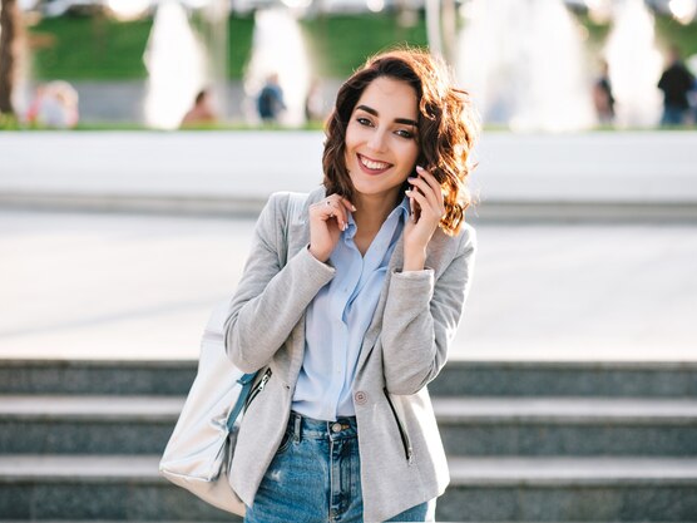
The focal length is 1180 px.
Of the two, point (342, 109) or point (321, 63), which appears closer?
point (342, 109)

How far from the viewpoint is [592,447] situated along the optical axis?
504 cm

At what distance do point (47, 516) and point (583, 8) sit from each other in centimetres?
3519

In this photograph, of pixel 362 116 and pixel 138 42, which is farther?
pixel 138 42

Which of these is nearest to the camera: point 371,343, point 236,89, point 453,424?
point 371,343

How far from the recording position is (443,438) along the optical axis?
499 cm

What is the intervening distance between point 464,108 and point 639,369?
2.77 metres

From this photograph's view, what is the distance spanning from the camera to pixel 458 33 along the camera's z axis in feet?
115

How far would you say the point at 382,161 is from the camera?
2799mm

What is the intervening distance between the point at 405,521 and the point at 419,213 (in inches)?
29.1

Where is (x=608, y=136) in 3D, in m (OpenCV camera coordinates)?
(2.57, -1.24, 11.64)

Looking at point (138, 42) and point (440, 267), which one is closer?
point (440, 267)

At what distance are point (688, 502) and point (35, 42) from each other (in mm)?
25761

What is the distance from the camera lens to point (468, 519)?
4777 millimetres

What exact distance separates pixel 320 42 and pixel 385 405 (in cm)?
3725

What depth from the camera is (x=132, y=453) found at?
5.02m

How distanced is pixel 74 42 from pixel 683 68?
2856 centimetres

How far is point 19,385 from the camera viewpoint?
5240 millimetres

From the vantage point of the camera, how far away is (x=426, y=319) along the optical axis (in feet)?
9.10

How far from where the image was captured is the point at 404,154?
110 inches

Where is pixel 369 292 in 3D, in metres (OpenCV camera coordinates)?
(0.05, 0.08, 2.85)

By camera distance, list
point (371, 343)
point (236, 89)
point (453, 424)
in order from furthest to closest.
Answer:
point (236, 89), point (453, 424), point (371, 343)

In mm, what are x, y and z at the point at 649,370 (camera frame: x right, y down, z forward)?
(1354, 490, 5292)
